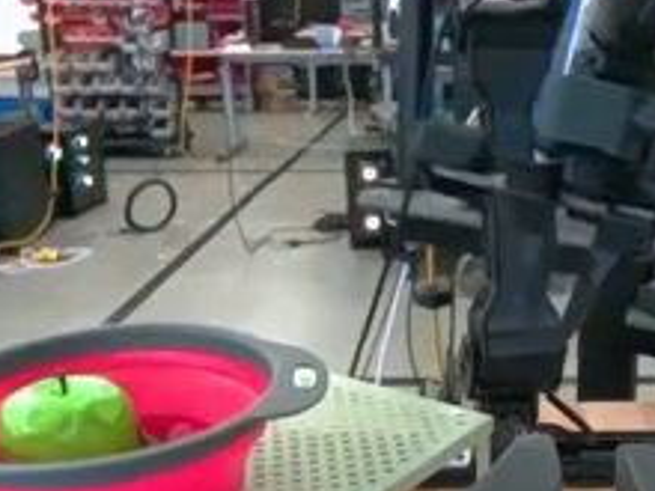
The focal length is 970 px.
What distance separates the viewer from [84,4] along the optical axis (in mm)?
4333

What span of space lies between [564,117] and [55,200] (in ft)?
11.964

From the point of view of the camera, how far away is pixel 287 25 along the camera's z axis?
4.508 m

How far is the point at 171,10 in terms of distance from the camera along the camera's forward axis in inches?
172.94

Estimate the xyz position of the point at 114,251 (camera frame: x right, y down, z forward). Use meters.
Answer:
(-0.699, 0.027, 3.454)

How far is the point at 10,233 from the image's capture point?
3669mm

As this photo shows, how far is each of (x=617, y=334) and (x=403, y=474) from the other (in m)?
0.373

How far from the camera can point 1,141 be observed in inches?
146.15

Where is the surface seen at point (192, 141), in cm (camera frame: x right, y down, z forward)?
(-58.2, -46.2, 457.3)

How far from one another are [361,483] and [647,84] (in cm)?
24.2

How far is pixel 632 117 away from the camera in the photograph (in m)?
0.443

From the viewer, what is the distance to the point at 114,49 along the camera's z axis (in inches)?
172.17

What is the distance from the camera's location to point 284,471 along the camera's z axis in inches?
19.85

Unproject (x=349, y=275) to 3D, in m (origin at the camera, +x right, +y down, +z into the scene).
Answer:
(0.083, 0.098, 3.111)

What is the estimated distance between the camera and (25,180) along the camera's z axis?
12.468 ft
